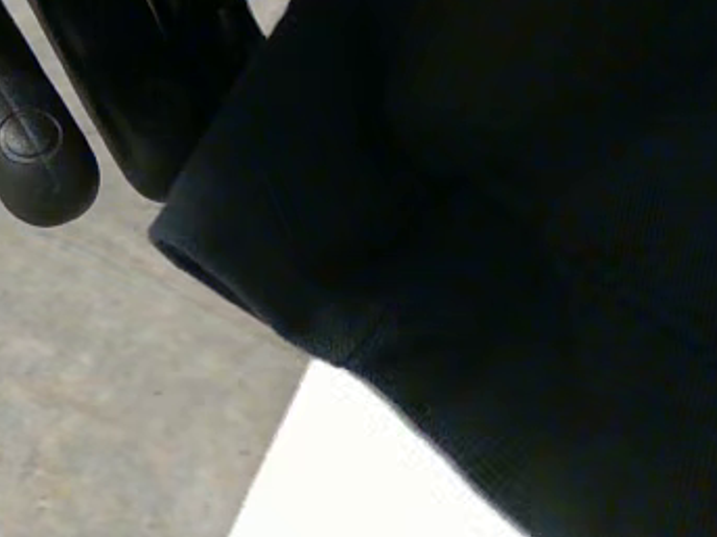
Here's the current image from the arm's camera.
### Checking: how far is the spot at (178, 377) from my camera right now? Tell me briefly.
Its depth is about 22.0 inches.

### Work out whether the spot at (187, 467) or the spot at (402, 464) is the more distant one. Tell me briefly.
The spot at (187, 467), it's more distant.

### I want to know how far the spot at (107, 301) is from the camera. Tell me briefly.
21.3 inches.

### Tell me the distance between the camera and the spot at (7, 433). Tell me briefly.
It's about 20.0 inches away.

### What distance is the spot at (249, 433) from the camera at? Tell me briefly.
22.7 inches from the camera.

